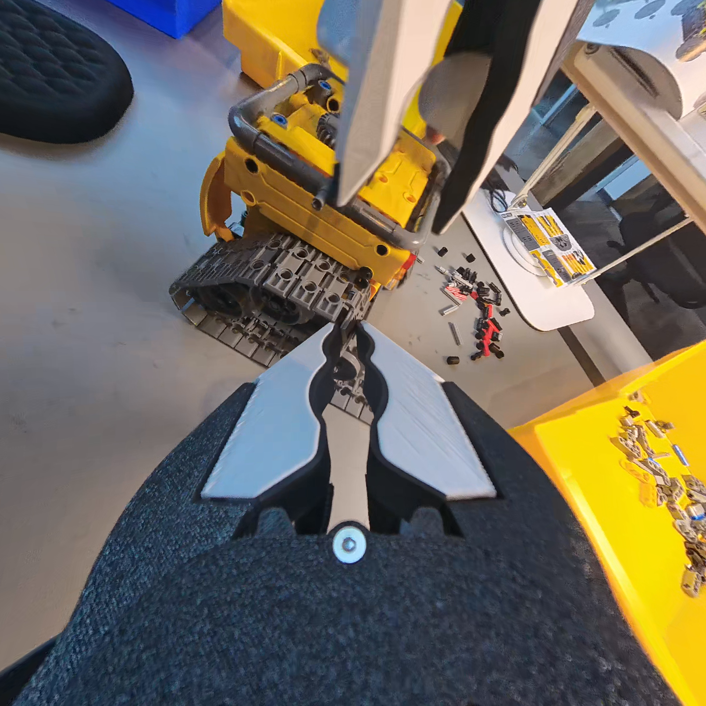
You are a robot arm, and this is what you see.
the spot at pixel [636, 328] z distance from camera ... 199.5 cm
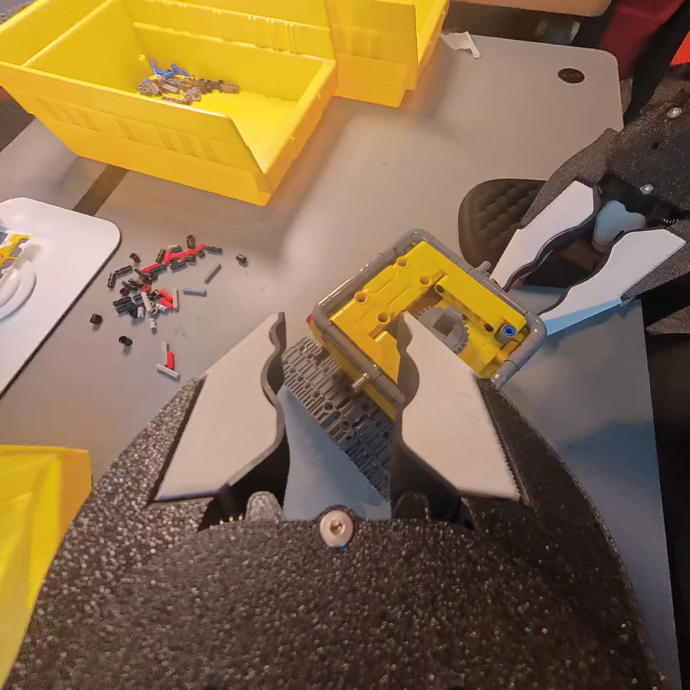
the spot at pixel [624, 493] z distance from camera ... 21.9 cm
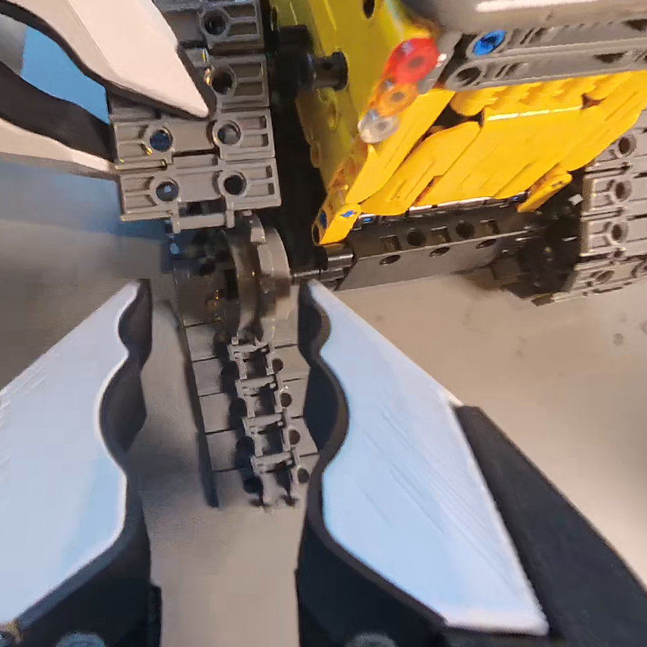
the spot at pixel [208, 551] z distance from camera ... 16.0 cm
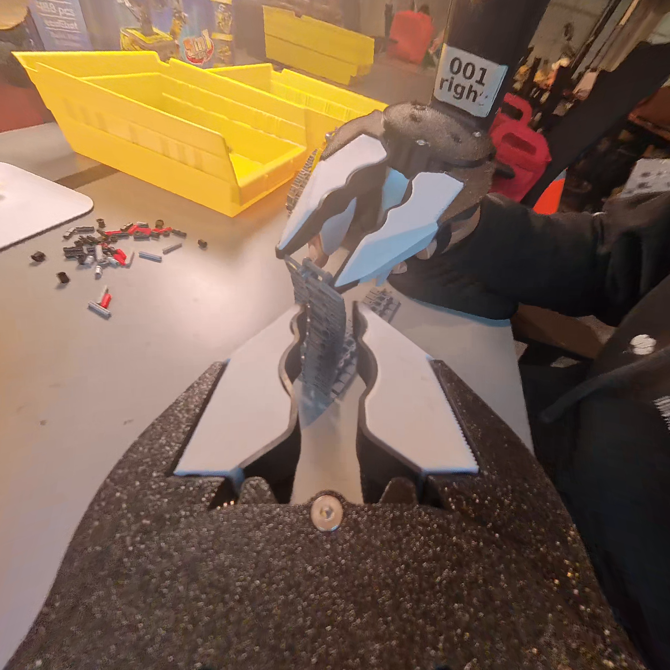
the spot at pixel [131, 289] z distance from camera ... 27.6 cm
